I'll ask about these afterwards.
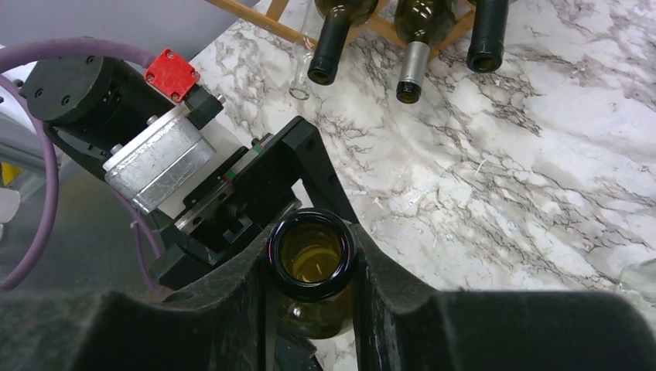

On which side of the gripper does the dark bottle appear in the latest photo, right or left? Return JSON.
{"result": "right"}
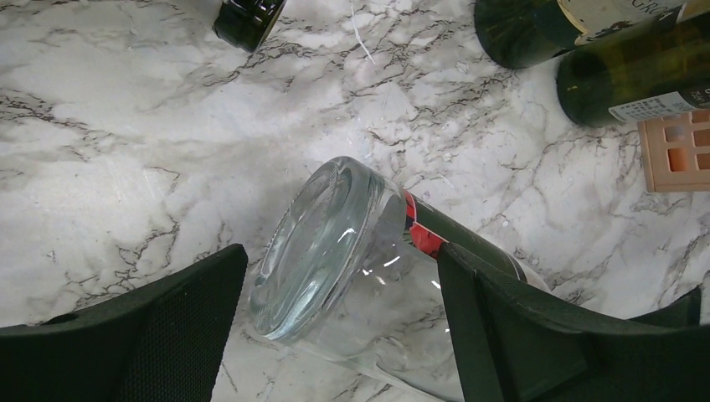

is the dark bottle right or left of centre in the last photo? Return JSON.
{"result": "left"}
